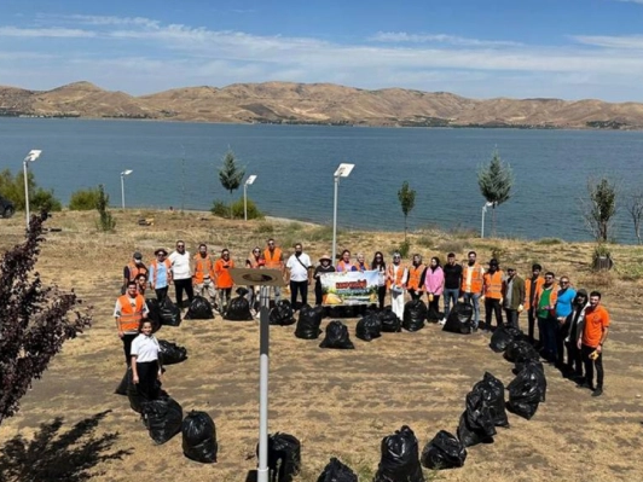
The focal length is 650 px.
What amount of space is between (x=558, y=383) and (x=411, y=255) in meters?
13.2

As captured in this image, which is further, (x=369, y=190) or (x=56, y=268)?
(x=369, y=190)

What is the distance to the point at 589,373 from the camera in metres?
10.6

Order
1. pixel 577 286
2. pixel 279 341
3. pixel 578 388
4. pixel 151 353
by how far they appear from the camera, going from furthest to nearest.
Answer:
pixel 577 286, pixel 279 341, pixel 578 388, pixel 151 353

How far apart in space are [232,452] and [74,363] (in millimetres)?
4537

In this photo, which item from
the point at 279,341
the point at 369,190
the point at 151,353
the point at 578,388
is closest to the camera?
the point at 151,353

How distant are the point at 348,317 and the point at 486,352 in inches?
141

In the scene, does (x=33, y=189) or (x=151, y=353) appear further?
(x=33, y=189)

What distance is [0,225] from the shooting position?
2808cm

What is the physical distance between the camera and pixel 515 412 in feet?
31.1

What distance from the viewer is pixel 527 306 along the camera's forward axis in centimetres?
1309

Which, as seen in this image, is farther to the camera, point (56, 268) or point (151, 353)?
point (56, 268)

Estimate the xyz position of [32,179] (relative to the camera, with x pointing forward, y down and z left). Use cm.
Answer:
(3920, -378, 1776)

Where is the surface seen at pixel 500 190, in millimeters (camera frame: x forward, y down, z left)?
(35256, -2742, -9693)

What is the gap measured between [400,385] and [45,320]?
6.24m

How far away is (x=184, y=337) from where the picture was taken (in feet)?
41.9

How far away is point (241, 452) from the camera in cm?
808

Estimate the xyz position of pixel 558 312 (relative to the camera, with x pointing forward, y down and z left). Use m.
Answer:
(11.47, 1.25, -4.16)

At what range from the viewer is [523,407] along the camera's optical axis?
30.8 feet

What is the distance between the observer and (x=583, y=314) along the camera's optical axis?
10.8 m

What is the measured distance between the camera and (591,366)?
10485 mm

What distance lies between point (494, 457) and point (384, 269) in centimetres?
693

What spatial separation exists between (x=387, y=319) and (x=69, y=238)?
51.9ft
